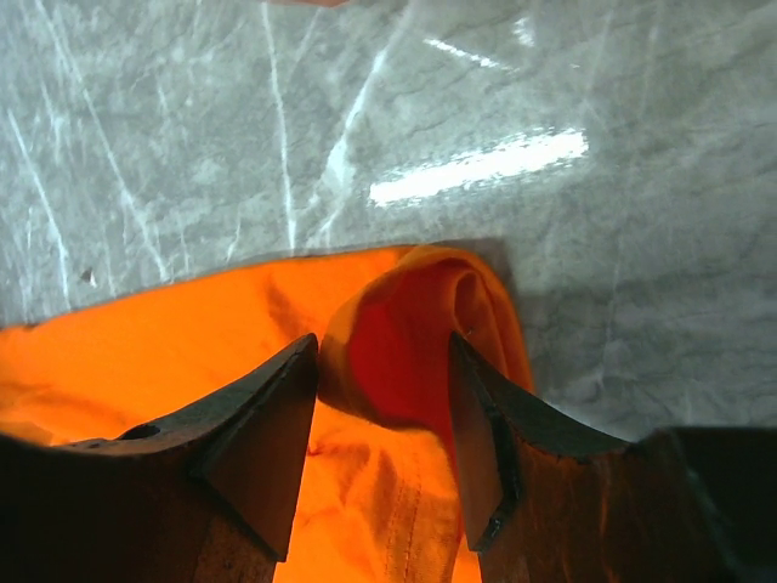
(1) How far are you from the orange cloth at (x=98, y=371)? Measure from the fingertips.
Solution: Close to 277 millimetres.
